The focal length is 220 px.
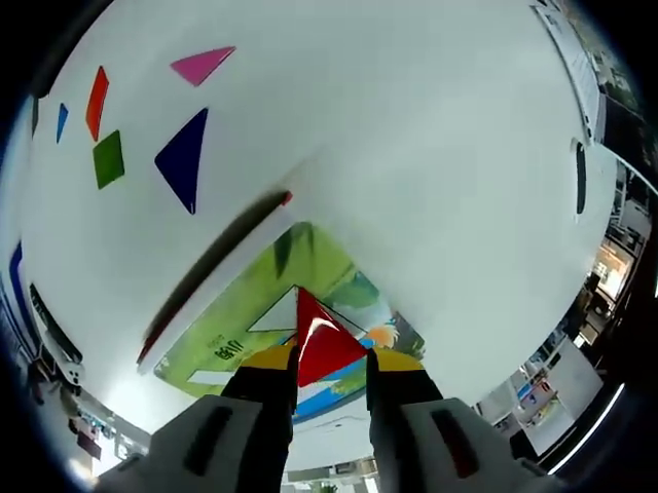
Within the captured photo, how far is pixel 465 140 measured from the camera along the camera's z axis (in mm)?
111

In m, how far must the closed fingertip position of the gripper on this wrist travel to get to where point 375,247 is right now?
0.058

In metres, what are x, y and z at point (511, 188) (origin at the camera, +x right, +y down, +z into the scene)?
(0.153, -0.051, 0.133)

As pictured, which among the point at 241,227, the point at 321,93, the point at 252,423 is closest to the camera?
the point at 252,423

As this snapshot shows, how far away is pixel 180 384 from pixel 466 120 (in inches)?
11.98

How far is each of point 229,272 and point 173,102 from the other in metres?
0.100

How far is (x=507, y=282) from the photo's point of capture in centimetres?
18.8

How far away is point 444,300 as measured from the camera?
0.555 ft

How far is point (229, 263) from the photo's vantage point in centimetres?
9.2

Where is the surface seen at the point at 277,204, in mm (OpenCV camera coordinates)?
(-29, -23, 110)

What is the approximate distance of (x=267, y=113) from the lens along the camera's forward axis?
0.294 ft

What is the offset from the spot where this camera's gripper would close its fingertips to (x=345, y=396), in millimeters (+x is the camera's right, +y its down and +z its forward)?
(2, 86, 43)

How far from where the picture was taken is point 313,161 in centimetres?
10.4

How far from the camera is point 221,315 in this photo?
107 millimetres

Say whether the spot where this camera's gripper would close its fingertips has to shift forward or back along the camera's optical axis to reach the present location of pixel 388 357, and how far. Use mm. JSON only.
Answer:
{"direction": "back", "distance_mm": 41}

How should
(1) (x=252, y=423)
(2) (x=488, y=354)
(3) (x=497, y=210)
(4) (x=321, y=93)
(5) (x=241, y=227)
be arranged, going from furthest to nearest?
(2) (x=488, y=354)
(3) (x=497, y=210)
(5) (x=241, y=227)
(4) (x=321, y=93)
(1) (x=252, y=423)

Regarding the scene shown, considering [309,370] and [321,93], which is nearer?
[321,93]

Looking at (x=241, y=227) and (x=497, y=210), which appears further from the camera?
(x=497, y=210)

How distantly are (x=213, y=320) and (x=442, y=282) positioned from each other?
0.167 meters

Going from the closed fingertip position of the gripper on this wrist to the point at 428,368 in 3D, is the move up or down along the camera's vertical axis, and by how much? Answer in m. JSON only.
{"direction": "down", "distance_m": 0.097}

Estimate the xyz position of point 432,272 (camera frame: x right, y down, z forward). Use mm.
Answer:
(76, 19, 151)

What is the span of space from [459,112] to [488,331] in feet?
0.902

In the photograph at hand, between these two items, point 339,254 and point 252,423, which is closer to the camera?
point 252,423

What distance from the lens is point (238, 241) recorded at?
0.378 ft

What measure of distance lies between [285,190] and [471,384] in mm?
523

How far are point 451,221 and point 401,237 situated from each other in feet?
0.136

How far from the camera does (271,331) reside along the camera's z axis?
119 mm
